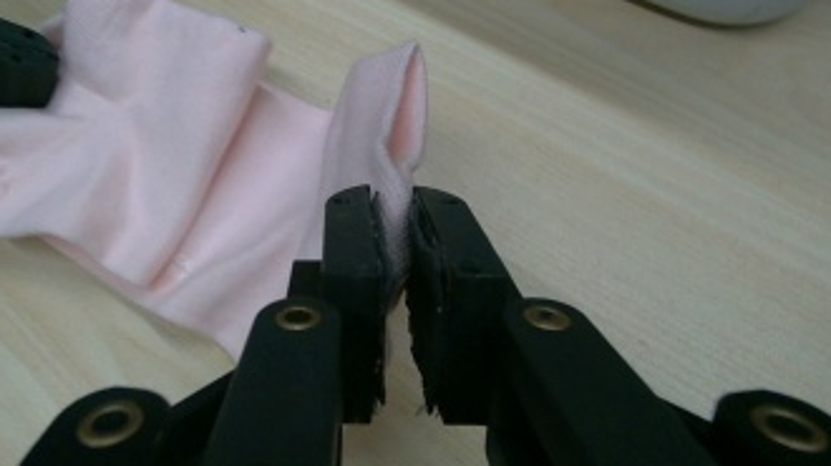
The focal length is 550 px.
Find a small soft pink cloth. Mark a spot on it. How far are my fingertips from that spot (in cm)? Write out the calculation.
Where the fingertips would meet: pixel (387, 230), depth ≈ 11.2 cm
Small soft pink cloth: pixel (172, 172), depth ≈ 15.9 cm
Ahead = object depth - fingertip depth = 15.9 - 11.2 = 4.7 cm
Right of the fingertips ≈ -5.9 cm
Down from the fingertips ≈ -1.4 cm
Distance = √(ahead² + right² + down²) = √(4.7² + (-5.9)² + (-1.4)²) = 7.7 cm
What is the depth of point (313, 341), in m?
0.06
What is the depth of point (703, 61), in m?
0.18
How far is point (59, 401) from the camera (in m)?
0.15
